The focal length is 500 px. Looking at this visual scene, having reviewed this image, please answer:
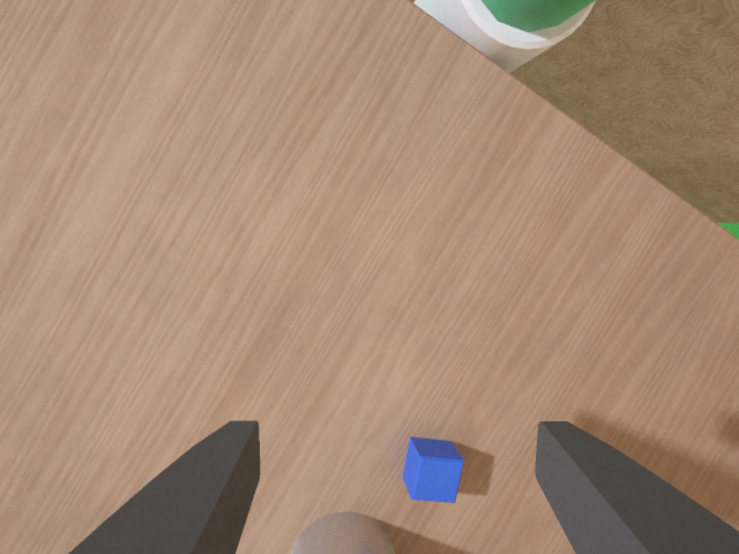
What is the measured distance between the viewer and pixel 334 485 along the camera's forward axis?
13.07 inches

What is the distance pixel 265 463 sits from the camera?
32.3 cm

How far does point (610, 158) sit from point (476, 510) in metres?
0.254

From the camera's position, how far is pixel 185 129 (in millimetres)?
288

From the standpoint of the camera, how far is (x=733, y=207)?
3.028 feet

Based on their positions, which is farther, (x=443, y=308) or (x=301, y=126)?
(x=443, y=308)

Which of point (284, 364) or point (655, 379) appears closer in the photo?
point (284, 364)

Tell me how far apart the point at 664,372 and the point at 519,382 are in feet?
0.357

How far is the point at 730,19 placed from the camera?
0.539 meters

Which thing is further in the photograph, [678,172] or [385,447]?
[678,172]

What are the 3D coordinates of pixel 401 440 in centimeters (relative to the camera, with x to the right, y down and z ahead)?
(2.1, 10.8, 33.4)

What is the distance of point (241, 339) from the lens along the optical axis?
0.310m

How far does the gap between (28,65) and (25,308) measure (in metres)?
0.134

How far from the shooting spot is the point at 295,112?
0.296 m

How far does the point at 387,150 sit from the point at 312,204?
56 mm

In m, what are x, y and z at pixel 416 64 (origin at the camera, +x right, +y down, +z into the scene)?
(0.028, -0.128, 0.302)

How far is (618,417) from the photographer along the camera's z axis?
1.169 feet
